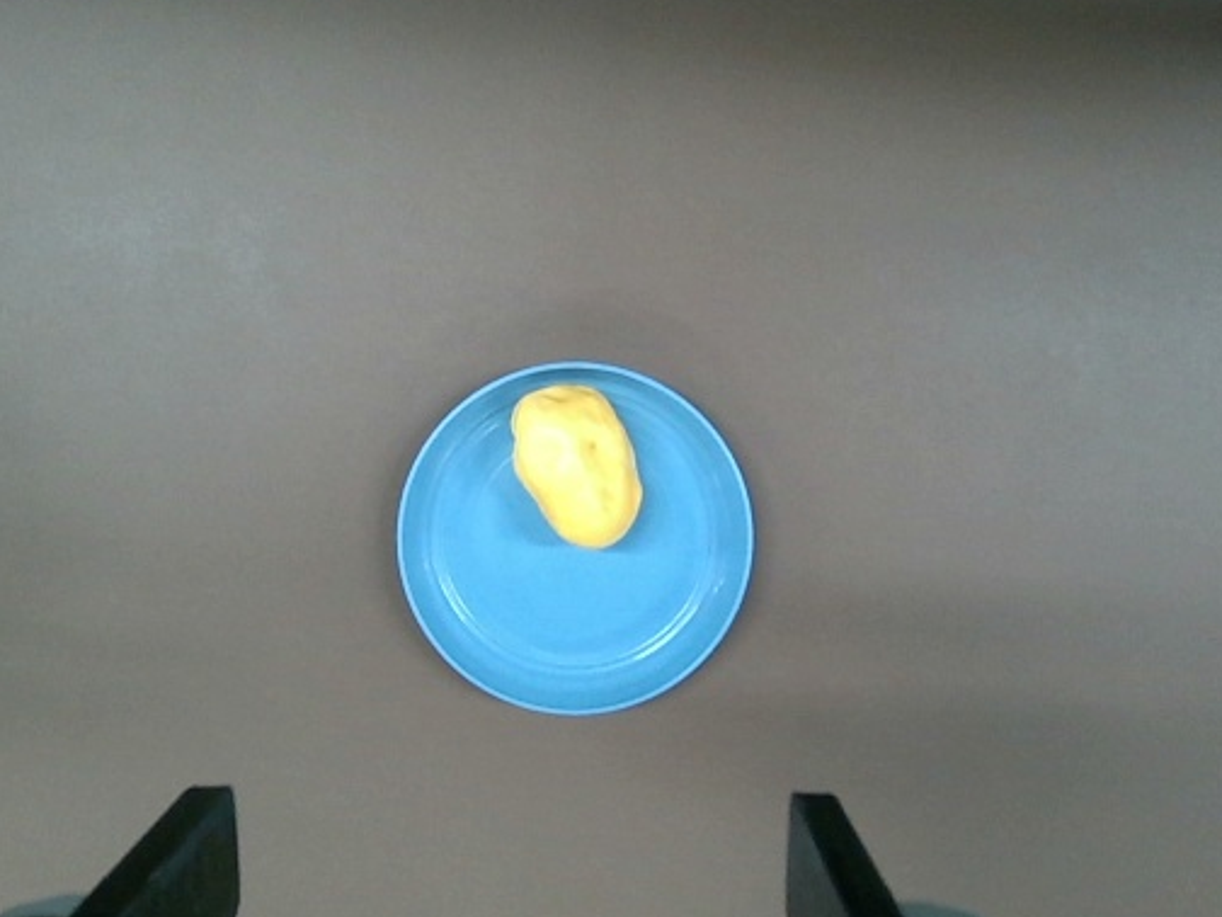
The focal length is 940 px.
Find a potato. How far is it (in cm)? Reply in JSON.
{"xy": [573, 457], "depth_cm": 48.7}
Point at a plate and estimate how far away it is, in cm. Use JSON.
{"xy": [558, 627], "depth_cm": 54.3}
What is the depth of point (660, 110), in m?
0.534
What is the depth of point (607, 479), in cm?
49.3
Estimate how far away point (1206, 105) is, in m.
0.533
